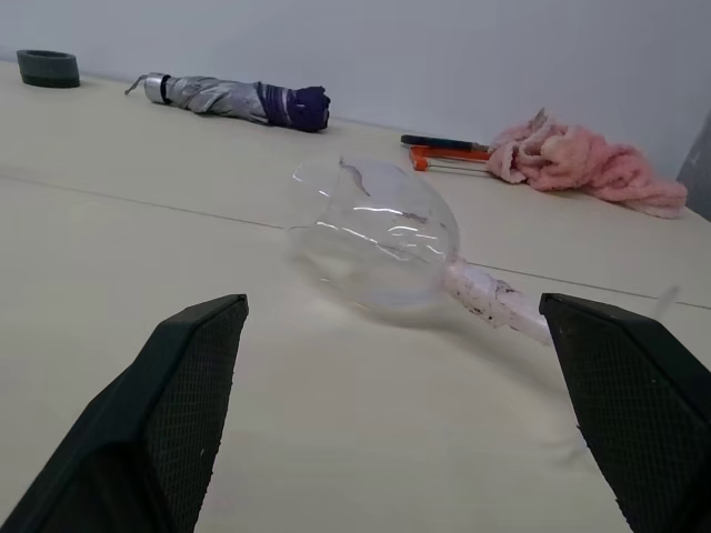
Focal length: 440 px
Input: what is distance of pixel (x=548, y=314) to the camera
(Unit: mm) Leave out the unit.
Output: 101
Input: How much extra distance from the camera does pixel (x=419, y=171) have compared with pixel (x=189, y=506)? (Unit: mm) Leave out the unit.
Output: 413
Input: Measure the straight-line distance from pixel (x=189, y=506) to pixel (x=598, y=290). (Unit: mm) Leave out the unit.
Output: 289
